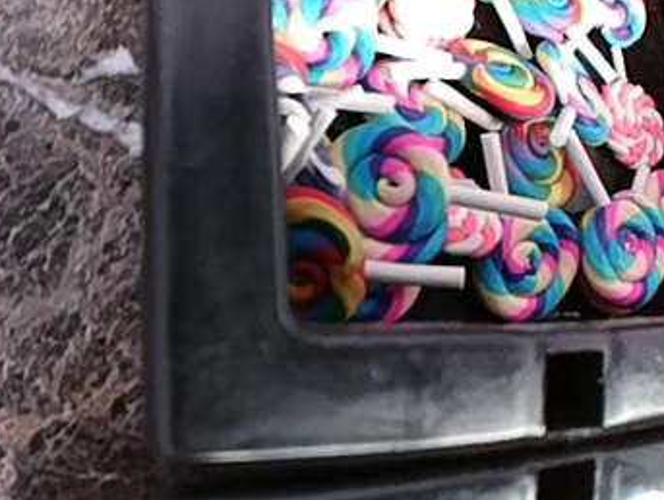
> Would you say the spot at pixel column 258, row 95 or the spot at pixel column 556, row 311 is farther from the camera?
spot at pixel column 556, row 311
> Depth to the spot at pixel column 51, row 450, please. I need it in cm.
13.0
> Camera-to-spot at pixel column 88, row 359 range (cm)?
13.4
